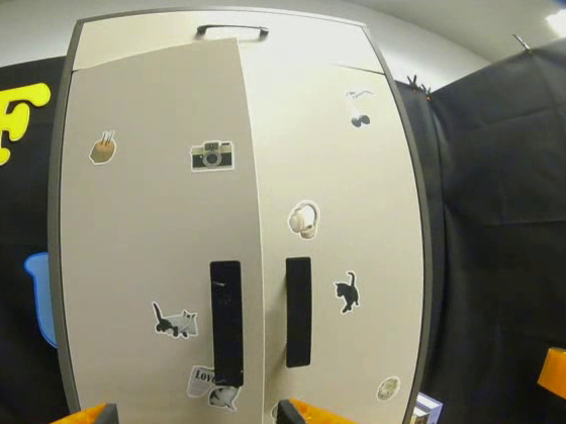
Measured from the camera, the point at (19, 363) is 54.8 cm away.
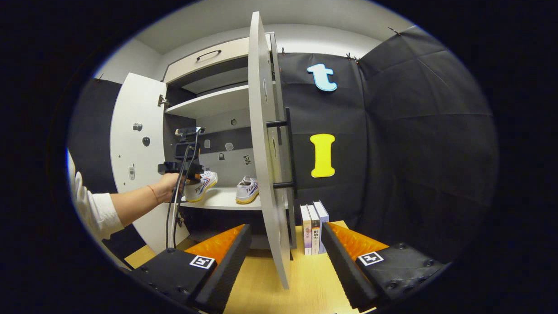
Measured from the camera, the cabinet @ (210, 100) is 50.0 cm away.
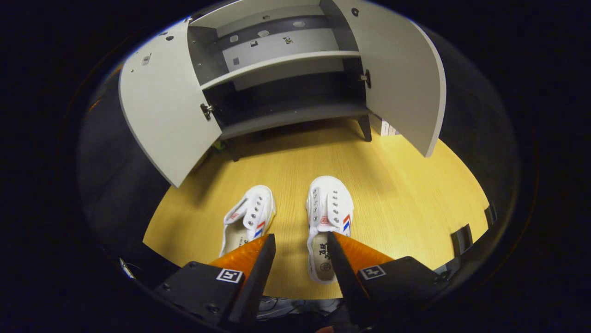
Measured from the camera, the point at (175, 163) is 22.9 cm away.
